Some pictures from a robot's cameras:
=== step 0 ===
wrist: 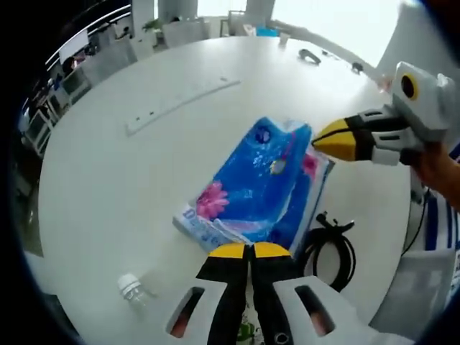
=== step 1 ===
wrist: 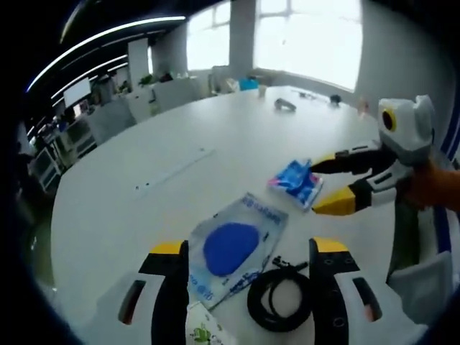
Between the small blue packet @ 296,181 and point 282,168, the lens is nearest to the small blue packet @ 296,181.
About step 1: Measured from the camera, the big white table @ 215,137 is 53 centimeters away.
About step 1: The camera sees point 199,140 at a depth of 51 centimeters.
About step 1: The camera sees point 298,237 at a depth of 26 centimeters.
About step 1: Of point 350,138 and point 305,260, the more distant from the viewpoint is point 350,138.
